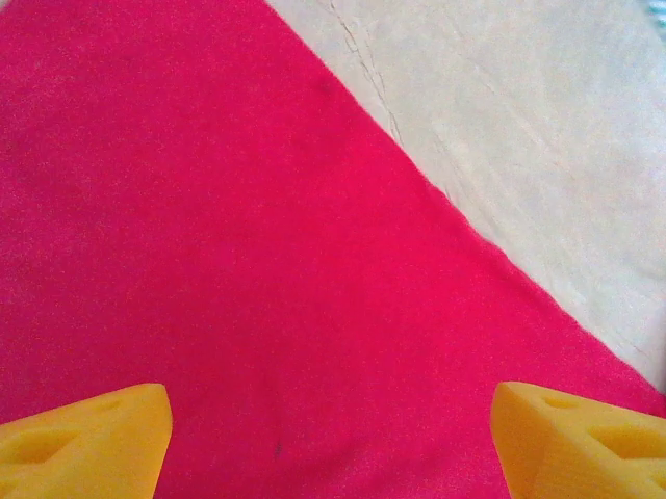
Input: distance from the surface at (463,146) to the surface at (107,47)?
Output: 15.8 cm
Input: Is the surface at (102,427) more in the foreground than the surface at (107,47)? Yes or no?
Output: Yes
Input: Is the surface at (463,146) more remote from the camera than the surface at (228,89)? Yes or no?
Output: Yes
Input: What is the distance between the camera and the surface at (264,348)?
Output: 15.8 cm
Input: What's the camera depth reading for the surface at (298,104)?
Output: 16.3 cm
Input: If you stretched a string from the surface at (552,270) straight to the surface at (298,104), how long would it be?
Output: 17.2 cm
